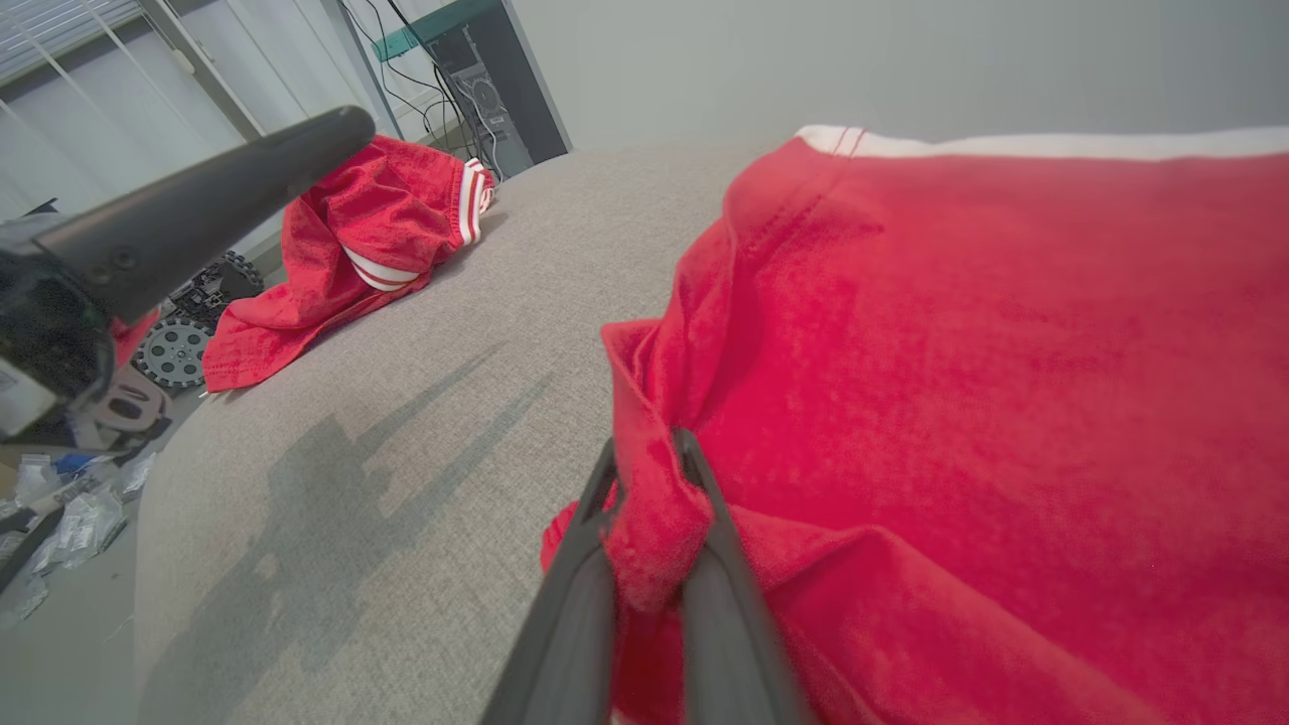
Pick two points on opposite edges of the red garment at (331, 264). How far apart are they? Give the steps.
Physical span: about 23.5 cm
Edges: (203, 364), (462, 163)
Apparent span = sqrt((462 - 203)^2 + (364 - 163)^2) = 328 px
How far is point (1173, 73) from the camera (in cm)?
36.1
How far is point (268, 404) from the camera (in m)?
0.313
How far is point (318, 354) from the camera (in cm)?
33.0
